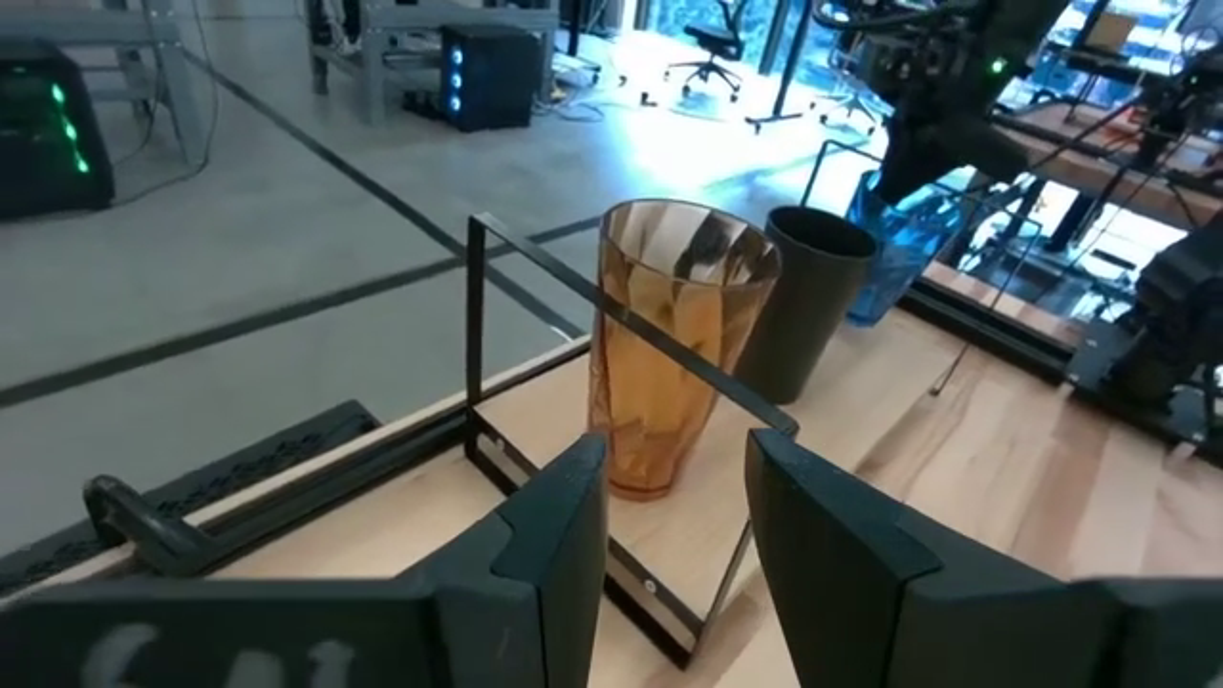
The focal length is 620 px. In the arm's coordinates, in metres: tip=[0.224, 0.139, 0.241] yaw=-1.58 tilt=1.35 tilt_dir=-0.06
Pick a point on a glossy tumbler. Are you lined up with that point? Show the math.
Glossy tumbler: at (646, 398)
Going straight down, the gripper lands: below the picture
Error right in the picture ≈ 0.027 m
Error up in the picture ≈ 0.167 m
Picture right, in the arm's axes = (cos(yaw), sin(yaw)) = (cos(-1.58), sin(-1.58)) = (-0.009, -1.000)
Picture up, in the arm's axes = (-sin(yaw), cos(yaw)) = (1.000, -0.009)
Move = error right * picture right + error up * picture up = 0.027 * (-0.009, -1.000) + 0.167 * (1.000, -0.009) = (0.167, -0.029) m
Target = tip + move = (0.224, 0.139) + (0.167, -0.029) = (0.391, 0.110) m
Length of the move = sqrt(0.167^2 + (-0.029)^2) = 0.169 m
Lined up (within 0.02 m)? 0.169 >= 0.02, so no
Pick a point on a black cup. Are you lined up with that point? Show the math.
Black cup: at (803, 297)
Going straight down, the gripper lands: below the picture
Error right in the picture ≈ 0.132 m
Error up in the picture ≈ 0.279 m
Picture right, in the arm's axes = (cos(yaw), sin(yaw)) = (cos(-1.58), sin(-1.58)) = (-0.009, -1.000)
Picture up, in the arm's axes = (-sin(yaw), cos(yaw)) = (1.000, -0.009)
Move = error right * picture right + error up * picture up = 0.132 * (-0.009, -1.000) + 0.279 * (1.000, -0.009) = (0.278, -0.135) m
Target = tip + move = (0.224, 0.139) + (0.278, -0.135) = (0.502, 0.004) m
Length of the move = sqrt(0.278^2 + (-0.135)^2) = 0.309 m
Lined up (within 0.02 m)? 0.309 >= 0.02, so no
